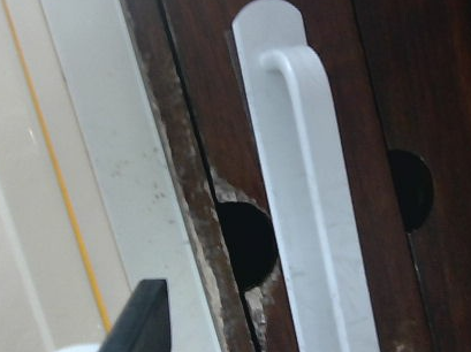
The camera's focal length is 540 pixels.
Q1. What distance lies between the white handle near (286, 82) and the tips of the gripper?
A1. about 7.2 centimeters

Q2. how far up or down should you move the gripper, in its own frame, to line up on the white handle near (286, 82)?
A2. up 5.4 centimeters

